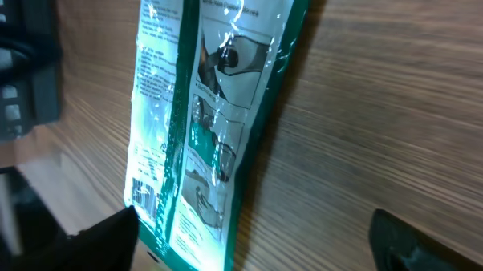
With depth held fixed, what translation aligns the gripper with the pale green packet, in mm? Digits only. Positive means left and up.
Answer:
[+6, +67]
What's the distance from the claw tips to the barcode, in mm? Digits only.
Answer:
171
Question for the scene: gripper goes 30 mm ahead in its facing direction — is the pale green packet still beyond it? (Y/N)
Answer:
Y
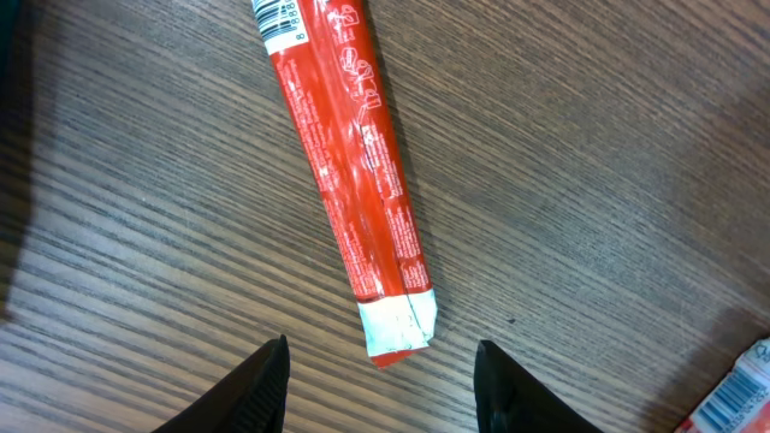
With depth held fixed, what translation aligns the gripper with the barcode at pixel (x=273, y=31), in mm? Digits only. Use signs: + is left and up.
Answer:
[+31, +73]
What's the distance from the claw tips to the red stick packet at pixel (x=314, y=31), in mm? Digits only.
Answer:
92
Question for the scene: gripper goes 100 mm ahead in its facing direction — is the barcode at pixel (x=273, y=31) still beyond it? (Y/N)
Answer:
N
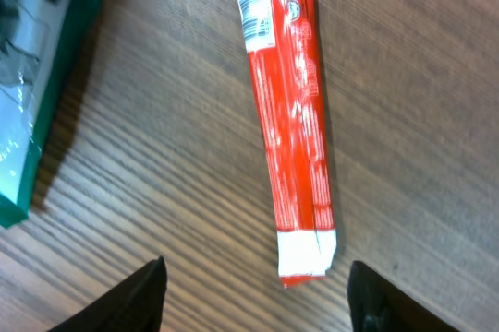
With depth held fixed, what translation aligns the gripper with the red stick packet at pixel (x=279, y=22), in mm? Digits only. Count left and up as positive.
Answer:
[-9, +74]
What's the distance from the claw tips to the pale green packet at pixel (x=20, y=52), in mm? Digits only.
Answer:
138
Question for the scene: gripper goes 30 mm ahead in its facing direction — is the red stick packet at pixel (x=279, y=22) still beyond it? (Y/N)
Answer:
Y
